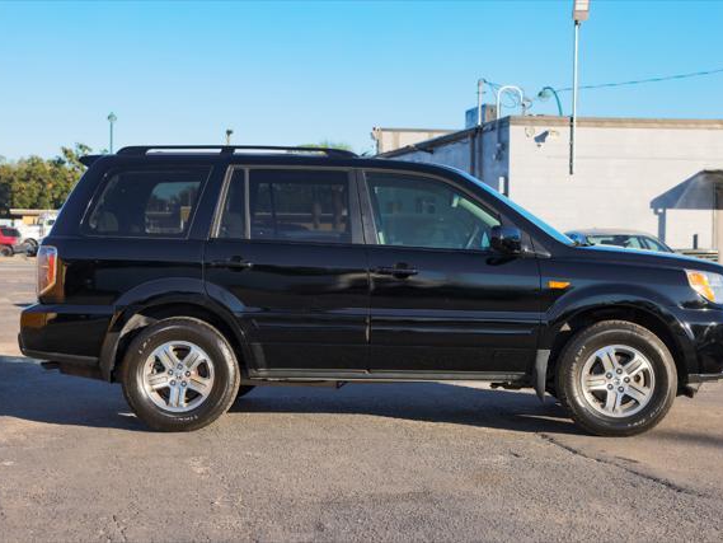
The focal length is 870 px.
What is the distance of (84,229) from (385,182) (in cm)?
222

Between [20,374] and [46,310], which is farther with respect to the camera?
[20,374]

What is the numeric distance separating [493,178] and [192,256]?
1819cm

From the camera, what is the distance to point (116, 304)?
621 centimetres

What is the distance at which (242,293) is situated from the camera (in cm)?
618

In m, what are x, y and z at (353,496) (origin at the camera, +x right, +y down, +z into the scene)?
(-0.04, 1.22, 4.70)

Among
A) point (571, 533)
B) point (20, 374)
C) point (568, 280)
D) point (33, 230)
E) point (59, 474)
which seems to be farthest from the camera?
point (33, 230)

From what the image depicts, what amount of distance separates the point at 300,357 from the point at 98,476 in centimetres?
165

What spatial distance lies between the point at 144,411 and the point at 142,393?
0.13m

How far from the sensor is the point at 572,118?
22075mm

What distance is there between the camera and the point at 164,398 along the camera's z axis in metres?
6.25

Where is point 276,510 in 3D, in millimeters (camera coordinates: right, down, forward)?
(-438, 1229, 4478)

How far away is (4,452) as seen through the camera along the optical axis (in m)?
5.70

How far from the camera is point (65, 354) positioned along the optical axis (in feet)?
20.6

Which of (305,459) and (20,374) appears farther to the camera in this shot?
(20,374)

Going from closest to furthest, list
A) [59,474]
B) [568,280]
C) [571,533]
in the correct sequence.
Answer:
[571,533], [59,474], [568,280]

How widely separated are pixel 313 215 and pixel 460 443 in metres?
1.92

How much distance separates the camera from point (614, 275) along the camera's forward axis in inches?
240

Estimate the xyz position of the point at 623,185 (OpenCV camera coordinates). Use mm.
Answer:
(6784, -2240, 22448)

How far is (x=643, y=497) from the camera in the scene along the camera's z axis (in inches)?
185

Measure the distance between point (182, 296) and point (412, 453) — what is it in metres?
1.96

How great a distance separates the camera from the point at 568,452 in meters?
5.71

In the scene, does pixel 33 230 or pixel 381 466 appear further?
pixel 33 230
